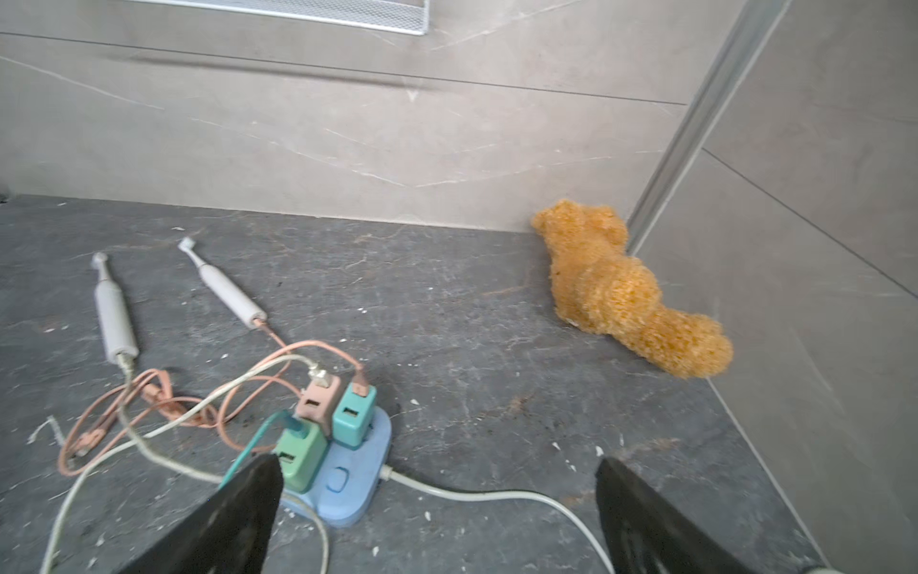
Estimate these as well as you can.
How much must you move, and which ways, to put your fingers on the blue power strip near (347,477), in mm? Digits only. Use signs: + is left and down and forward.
(+84, +176, +120)
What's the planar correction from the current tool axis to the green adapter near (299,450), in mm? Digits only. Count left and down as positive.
(+113, +129)
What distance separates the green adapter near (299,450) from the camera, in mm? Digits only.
250
